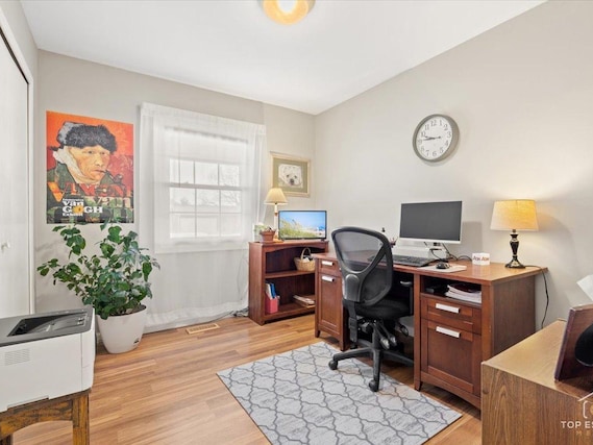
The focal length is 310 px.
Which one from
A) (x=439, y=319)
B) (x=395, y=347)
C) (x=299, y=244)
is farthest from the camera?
(x=299, y=244)

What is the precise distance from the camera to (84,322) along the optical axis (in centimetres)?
126

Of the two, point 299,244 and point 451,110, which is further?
point 299,244

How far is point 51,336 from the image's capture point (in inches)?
43.3

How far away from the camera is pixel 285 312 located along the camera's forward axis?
3.41 meters

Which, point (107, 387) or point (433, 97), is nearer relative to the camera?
point (107, 387)

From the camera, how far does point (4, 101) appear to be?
1.78 metres

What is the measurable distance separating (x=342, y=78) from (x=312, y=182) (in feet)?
4.55

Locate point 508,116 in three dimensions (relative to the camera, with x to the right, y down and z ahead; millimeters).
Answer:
(1515, -761, 2151)

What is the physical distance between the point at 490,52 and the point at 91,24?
2.94m

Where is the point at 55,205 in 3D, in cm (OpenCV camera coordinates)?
(-202, -14, 268)

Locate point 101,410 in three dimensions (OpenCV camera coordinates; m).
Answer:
(-1.14, 1.10, 1.86)

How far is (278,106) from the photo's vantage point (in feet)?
12.5

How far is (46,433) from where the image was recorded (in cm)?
169

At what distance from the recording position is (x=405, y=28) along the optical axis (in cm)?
224

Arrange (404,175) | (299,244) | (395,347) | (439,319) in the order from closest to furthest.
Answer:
(439,319)
(395,347)
(404,175)
(299,244)

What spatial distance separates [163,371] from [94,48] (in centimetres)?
264

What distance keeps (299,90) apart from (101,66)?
1858mm

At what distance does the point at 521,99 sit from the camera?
2.08m

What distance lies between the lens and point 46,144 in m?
2.65

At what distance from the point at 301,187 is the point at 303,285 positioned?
4.09ft

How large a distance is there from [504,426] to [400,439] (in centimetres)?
69

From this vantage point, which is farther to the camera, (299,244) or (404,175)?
(299,244)
